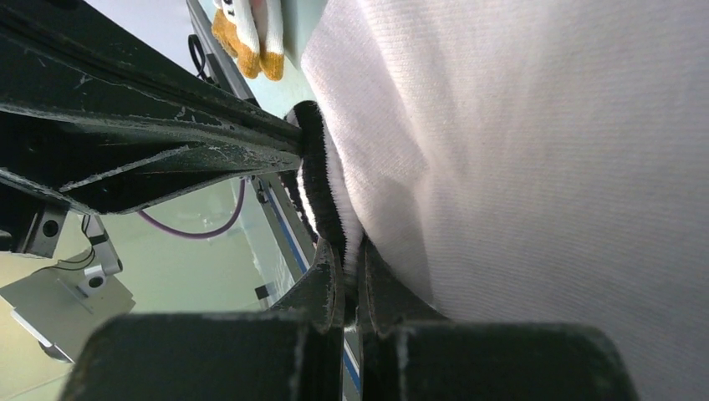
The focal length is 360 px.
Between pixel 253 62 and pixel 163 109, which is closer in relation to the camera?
pixel 163 109

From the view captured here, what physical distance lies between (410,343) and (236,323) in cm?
1.6

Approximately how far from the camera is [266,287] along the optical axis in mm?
790

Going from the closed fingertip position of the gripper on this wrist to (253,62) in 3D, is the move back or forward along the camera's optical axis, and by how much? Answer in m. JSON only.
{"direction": "forward", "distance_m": 0.023}

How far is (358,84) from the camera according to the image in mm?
100

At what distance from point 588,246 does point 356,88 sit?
6.8 cm

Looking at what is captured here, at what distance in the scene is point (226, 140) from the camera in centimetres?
11.6

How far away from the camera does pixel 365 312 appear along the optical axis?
0.07 m

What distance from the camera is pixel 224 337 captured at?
3.2 centimetres

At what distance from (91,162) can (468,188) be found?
0.12 metres

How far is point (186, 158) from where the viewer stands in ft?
0.42

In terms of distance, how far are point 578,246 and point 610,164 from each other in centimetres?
1.7

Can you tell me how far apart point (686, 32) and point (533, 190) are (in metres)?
0.03

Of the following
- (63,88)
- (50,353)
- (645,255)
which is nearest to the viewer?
(645,255)

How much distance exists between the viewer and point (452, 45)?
0.08 meters

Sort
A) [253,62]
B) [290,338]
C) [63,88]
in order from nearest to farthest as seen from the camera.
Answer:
1. [290,338]
2. [63,88]
3. [253,62]

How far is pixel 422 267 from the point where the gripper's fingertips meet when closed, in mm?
48

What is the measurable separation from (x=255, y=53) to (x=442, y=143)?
0.392 ft

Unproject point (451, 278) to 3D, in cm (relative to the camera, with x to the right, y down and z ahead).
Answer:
(2.6, 2.2, 10.0)

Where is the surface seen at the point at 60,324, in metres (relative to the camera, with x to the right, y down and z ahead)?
(-0.505, 0.211, 0.606)

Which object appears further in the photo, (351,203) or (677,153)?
(351,203)

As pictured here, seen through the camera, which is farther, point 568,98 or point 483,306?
point 483,306

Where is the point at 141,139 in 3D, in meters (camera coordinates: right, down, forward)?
(-0.070, -0.020, 0.116)

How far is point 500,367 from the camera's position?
31 millimetres

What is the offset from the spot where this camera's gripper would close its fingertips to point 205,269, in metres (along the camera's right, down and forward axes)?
(-0.562, 0.237, 1.179)

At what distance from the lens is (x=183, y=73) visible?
11.0cm

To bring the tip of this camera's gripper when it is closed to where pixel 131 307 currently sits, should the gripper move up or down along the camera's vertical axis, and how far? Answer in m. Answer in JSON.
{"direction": "down", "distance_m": 0.257}
